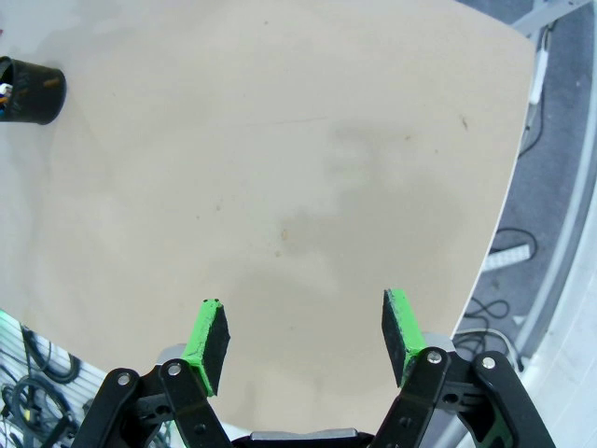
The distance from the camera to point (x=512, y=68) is 0.30 m.
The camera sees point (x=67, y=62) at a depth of 0.33 m.
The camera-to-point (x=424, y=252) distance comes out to 0.35 m.
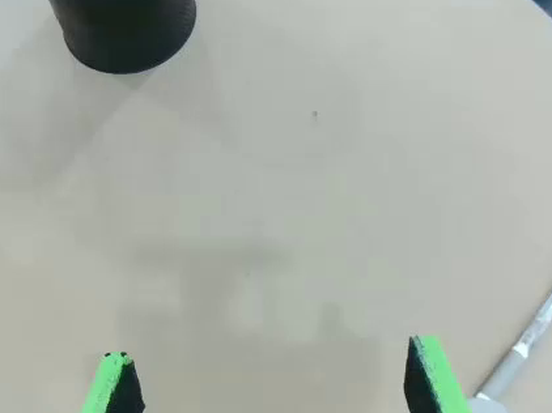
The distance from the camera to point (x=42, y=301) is 0.22 m.
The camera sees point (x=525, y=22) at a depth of 0.31 m.
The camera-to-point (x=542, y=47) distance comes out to 0.31 m.
